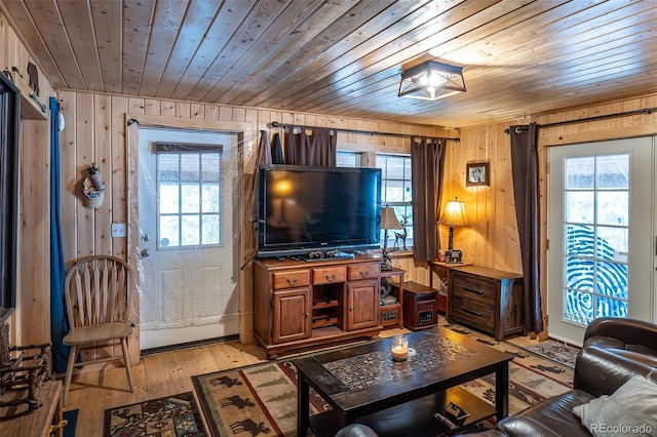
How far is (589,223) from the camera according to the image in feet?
12.4

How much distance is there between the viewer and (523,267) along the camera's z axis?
13.8 feet

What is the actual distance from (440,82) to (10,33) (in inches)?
96.4

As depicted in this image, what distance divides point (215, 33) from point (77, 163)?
1.95 m

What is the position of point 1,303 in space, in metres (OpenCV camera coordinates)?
(-1.49, 0.39, 1.85)

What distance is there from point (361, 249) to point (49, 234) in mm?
2760

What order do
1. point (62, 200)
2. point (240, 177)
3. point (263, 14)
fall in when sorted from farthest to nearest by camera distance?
point (240, 177) > point (62, 200) > point (263, 14)

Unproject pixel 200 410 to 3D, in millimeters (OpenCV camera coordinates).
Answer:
(-856, 1289, 2725)

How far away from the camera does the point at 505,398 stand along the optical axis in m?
2.48

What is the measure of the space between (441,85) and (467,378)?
72.0 inches

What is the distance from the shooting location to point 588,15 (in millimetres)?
1920

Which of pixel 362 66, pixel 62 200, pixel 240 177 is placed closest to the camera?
pixel 362 66

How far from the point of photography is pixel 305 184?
393 centimetres

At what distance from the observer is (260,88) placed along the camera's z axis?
10.8 ft

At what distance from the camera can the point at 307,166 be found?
393 centimetres

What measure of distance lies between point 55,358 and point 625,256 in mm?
4748

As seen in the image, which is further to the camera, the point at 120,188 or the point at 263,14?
the point at 120,188

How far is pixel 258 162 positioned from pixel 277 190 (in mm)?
395

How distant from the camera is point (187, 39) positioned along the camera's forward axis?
223cm

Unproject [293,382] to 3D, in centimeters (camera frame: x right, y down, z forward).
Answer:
(-28, 127, 316)

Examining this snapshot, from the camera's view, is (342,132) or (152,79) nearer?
(152,79)

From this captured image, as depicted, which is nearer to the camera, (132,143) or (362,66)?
(362,66)

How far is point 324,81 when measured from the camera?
3062mm
